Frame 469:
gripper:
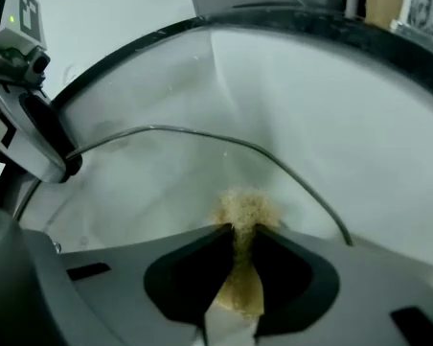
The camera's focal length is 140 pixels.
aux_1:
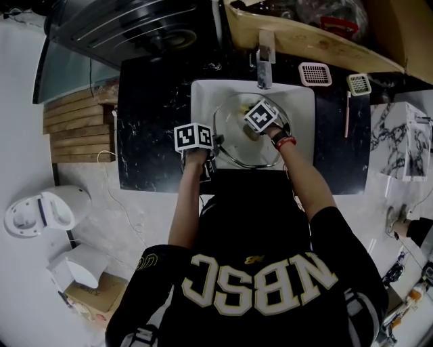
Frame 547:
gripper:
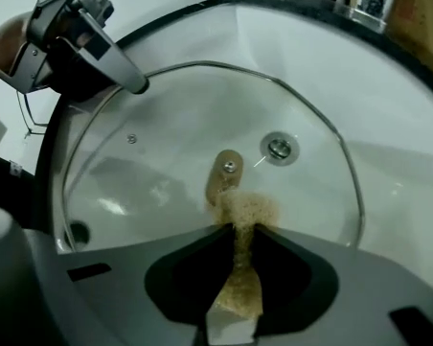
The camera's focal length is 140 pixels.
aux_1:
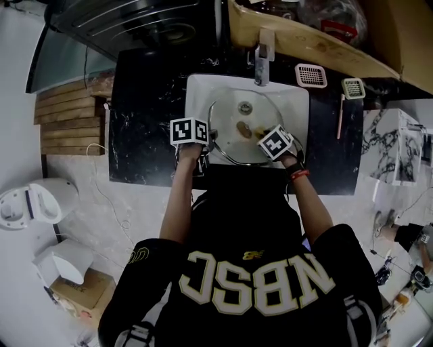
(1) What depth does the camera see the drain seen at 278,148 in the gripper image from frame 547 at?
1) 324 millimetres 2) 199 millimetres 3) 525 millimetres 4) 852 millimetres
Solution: 2
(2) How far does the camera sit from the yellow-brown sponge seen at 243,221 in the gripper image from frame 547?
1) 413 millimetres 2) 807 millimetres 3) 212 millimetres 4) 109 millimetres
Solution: 4
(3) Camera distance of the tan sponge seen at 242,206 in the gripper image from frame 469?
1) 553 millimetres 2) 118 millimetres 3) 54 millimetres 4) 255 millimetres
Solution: 2
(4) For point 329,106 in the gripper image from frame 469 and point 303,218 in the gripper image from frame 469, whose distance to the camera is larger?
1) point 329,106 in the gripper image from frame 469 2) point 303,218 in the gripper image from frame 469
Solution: 2
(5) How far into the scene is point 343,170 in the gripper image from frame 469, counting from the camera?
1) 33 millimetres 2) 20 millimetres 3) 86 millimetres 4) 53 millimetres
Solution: 3
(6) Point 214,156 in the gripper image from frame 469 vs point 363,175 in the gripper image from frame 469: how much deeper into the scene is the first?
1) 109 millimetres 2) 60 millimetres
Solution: 1
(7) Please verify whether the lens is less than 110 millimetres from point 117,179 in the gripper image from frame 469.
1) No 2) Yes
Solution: 1
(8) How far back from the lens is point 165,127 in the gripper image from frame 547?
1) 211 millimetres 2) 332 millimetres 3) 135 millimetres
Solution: 1
